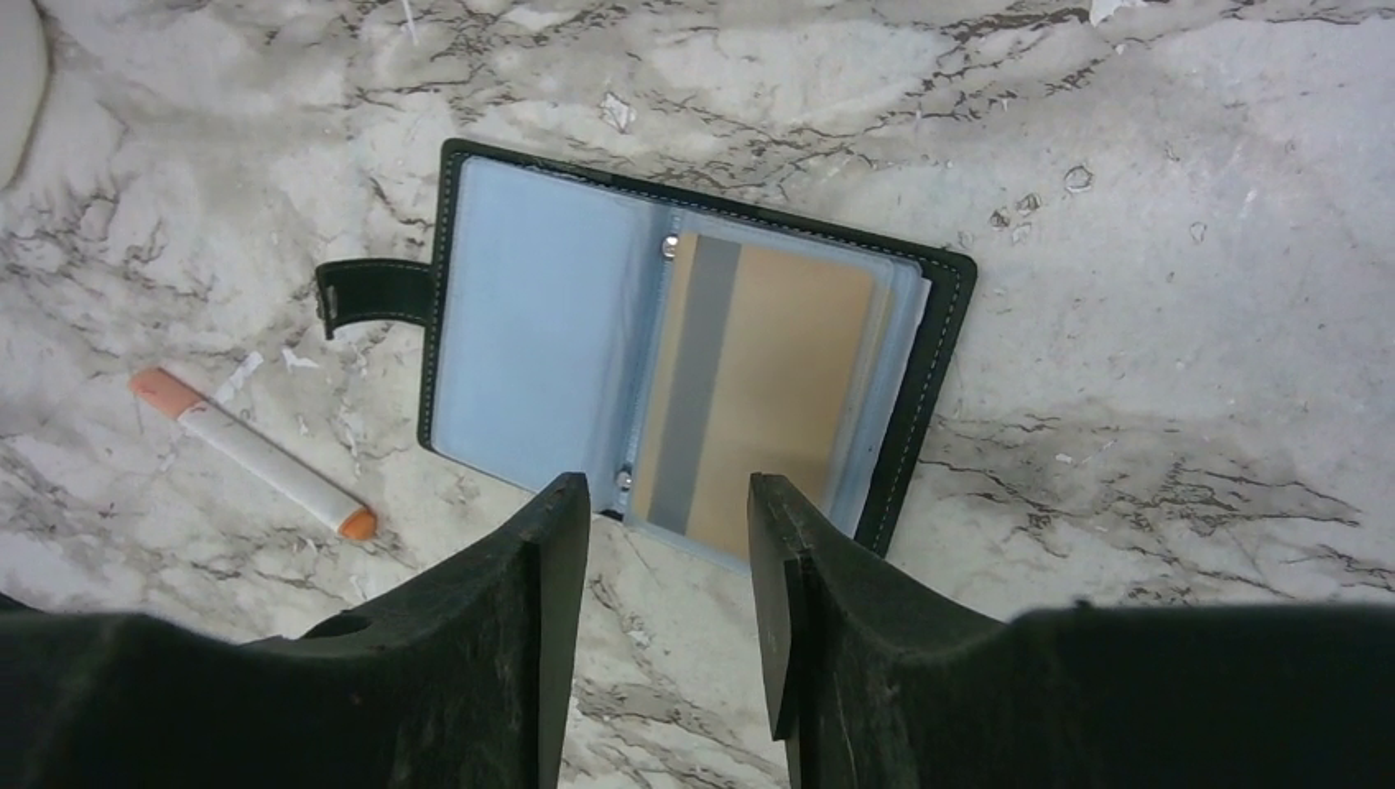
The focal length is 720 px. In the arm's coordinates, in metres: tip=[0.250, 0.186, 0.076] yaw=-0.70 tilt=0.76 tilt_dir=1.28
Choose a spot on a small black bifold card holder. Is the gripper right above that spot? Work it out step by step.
Small black bifold card holder: pixel (685, 337)
Going straight down, the gripper lands at: (741, 433)
Offset right in the picture ≈ -0.016 m
Offset up in the picture ≈ 0.026 m
Picture right, in the arm's axes = (cos(yaw), sin(yaw)) = (cos(-0.70), sin(-0.70)) = (0.765, -0.644)
Picture up, in the arm's axes = (-sin(yaw), cos(yaw)) = (0.644, 0.765)
Move = offset right · picture right + offset up · picture up = -0.016 · (0.765, -0.644) + 0.026 · (0.644, 0.765) = (0.005, 0.030) m
Target = tip + move = (0.250, 0.186) + (0.005, 0.030) = (0.255, 0.216) m
Length of the move = √(0.005² + 0.030²) = 0.030 m
Lined up (within 0.02 m)? 0.030 ≥ 0.02, so no
